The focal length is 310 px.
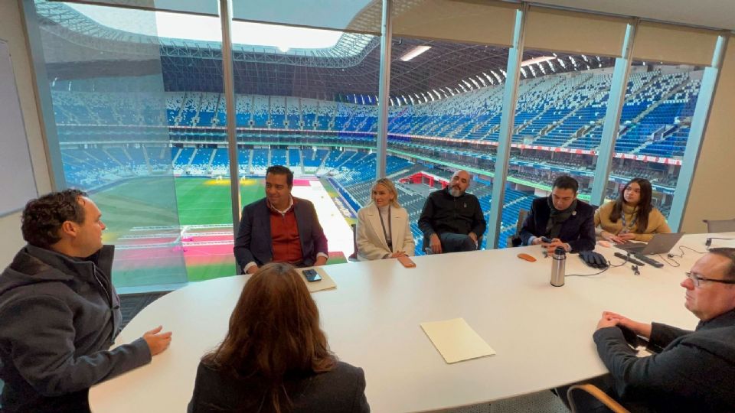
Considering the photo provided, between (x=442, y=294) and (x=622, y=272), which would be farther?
(x=622, y=272)

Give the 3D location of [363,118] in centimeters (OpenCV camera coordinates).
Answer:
(-5, -109, 388)

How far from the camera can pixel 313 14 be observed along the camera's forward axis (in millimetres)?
2898

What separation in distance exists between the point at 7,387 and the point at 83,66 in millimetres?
2704

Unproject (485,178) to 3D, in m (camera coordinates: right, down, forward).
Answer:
(1.56, -0.37, 4.14)

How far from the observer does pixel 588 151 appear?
443cm

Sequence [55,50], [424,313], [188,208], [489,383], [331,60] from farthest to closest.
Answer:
[188,208] → [331,60] → [55,50] → [424,313] → [489,383]

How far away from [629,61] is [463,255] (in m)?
3.43

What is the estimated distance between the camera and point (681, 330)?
4.25 feet

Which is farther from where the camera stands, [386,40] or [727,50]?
[727,50]

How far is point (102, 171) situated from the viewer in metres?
2.90

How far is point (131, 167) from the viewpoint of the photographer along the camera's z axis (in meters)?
2.99

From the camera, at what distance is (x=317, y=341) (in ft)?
2.54

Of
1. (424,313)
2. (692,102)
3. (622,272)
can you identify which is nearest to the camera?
(424,313)

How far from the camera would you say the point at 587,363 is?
3.98 feet

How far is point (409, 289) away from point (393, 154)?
2.11 m

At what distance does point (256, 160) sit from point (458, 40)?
7.92 feet

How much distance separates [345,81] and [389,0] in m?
1.11

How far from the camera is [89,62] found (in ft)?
8.80

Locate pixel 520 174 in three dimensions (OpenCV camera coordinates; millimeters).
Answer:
(2031, -422, 4156)

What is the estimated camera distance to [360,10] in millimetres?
3008

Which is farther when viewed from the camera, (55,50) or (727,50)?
(727,50)

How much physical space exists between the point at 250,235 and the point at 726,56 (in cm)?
612
